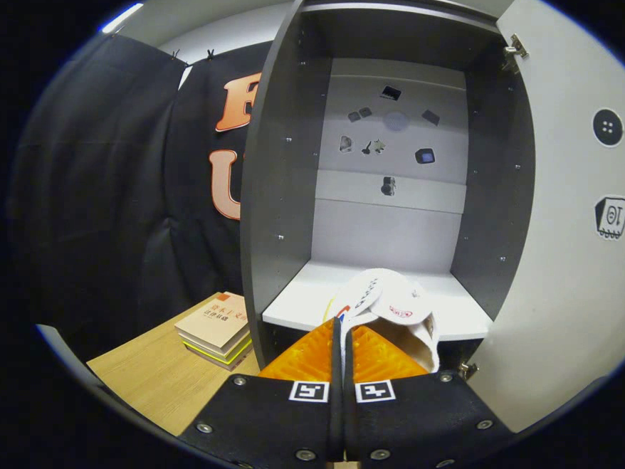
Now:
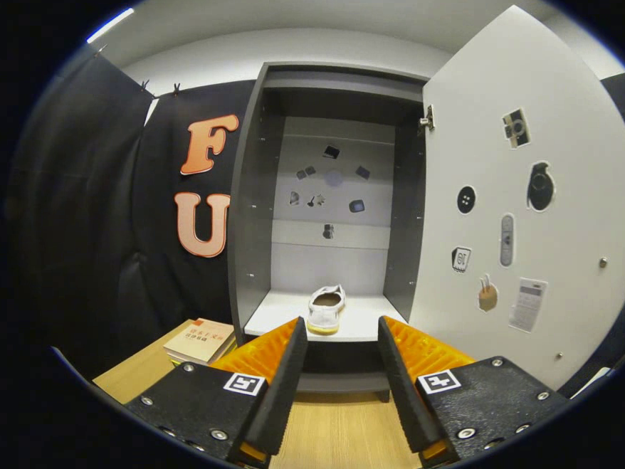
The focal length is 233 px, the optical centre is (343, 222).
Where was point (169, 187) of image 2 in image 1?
[204, 146]
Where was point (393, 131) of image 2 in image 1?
[462, 76]
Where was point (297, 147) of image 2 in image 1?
[348, 87]
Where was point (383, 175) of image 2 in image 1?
[455, 122]
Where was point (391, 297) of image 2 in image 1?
[464, 278]
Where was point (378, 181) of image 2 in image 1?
[450, 128]
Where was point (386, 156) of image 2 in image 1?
[457, 101]
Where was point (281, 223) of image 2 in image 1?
[328, 174]
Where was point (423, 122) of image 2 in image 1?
[509, 51]
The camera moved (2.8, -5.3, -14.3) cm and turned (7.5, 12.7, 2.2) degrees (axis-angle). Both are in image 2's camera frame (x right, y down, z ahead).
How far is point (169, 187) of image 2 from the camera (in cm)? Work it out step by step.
Match in image 1: (204, 146)
Lens distortion: too large to triangulate
Estimated depth: about 80.3 cm
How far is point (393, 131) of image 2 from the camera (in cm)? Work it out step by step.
Match in image 1: (462, 76)
Lens distortion: too large to triangulate
Estimated depth: about 69.9 cm
